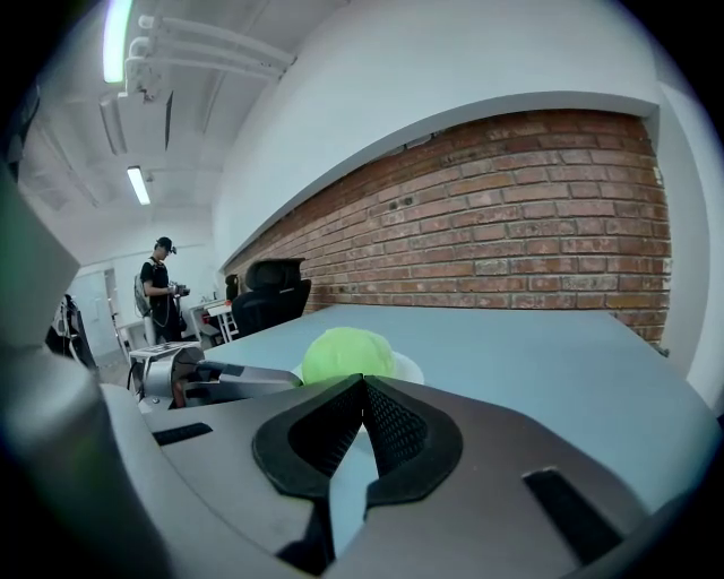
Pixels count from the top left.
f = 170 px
Query: How far is the point at (344,403) from me, looking through this camera? Measure in inches.
Result: 3.3 inches
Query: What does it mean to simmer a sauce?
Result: Cooking it gently just below boiling
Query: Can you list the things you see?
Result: I see a light blue table, a rounded lime-green object on something white, a black chair, a brick wall, ceiling lights and a person in a black cap.
Query: Depth-wise, which is further back, the point at (508,245) or the point at (361,150)?
Result: the point at (361,150)
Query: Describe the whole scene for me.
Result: My gripper is over a light blue tabletop, with a rounded lime-green object on something white just ahead. A red brick wall framed in white runs behind the table. On the left, a black chair stands by the table and a person in dark clothes and a cap is standing further back in the white room.
Query: Who is nearer to the camera, the point at (346,353) or the point at (373,313)?
Result: the point at (346,353)
Query: is the point at (225,232) further away than 48 inches from cam
Result: yes
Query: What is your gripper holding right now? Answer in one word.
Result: Nothing
